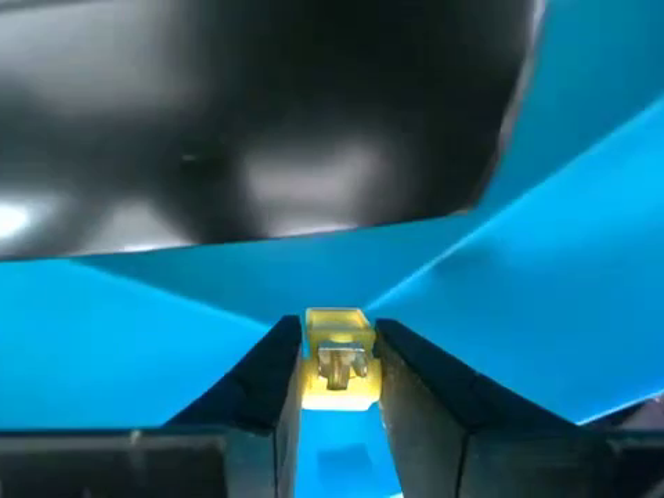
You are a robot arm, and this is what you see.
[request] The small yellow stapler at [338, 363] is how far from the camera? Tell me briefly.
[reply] Roughly 0.097 meters.
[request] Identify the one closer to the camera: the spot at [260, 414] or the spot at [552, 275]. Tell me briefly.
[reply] That would be the spot at [260, 414].
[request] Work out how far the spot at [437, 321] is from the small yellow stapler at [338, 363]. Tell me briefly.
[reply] Close to 0.073 meters.
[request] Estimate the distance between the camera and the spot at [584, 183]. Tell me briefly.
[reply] I'd estimate 0.143 meters.
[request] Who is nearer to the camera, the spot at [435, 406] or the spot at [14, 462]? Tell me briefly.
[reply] The spot at [14, 462] sits closer.
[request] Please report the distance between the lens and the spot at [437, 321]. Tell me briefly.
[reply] 0.160 meters, roughly.
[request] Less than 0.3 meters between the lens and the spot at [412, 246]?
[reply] Yep
